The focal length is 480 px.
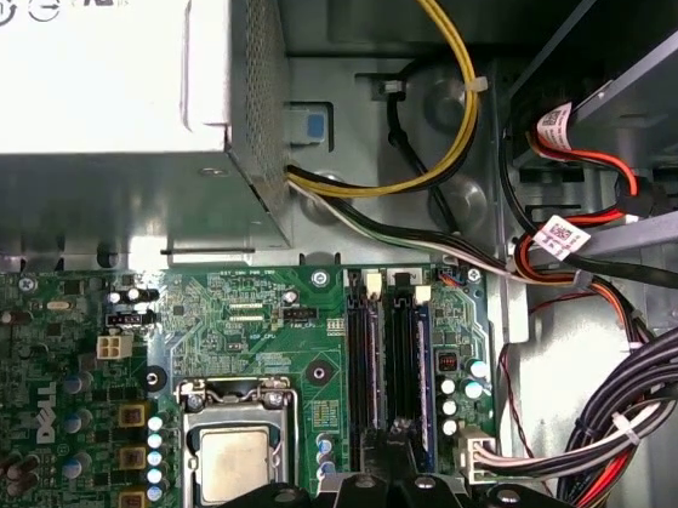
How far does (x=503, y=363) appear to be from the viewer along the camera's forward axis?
22.9cm

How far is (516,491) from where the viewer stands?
0.11m

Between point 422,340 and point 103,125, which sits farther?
point 422,340

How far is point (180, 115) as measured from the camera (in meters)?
0.09

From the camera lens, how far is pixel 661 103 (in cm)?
16.0

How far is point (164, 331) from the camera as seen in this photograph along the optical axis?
0.725ft

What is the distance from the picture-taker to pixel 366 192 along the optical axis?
199mm

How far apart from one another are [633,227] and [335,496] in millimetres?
109

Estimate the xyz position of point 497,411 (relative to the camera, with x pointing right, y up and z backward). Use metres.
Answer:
(0.077, -0.076, -0.228)

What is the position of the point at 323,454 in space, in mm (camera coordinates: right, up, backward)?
(-7, -91, -216)

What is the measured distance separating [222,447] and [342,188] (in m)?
0.12

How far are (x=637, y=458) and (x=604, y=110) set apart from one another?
183 mm

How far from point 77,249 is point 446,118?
0.19 metres

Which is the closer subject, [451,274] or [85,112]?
[85,112]

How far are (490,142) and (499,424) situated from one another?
0.463 feet

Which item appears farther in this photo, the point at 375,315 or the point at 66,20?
the point at 375,315

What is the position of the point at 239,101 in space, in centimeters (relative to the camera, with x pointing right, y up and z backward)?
(-2.0, 3.0, -9.7)

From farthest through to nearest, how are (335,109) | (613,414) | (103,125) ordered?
(335,109) → (613,414) → (103,125)

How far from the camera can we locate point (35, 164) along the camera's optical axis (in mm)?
92

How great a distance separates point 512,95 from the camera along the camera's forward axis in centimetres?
23.7

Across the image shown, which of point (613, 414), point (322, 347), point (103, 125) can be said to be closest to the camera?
point (103, 125)

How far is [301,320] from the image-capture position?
0.22m

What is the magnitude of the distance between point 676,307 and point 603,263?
49mm
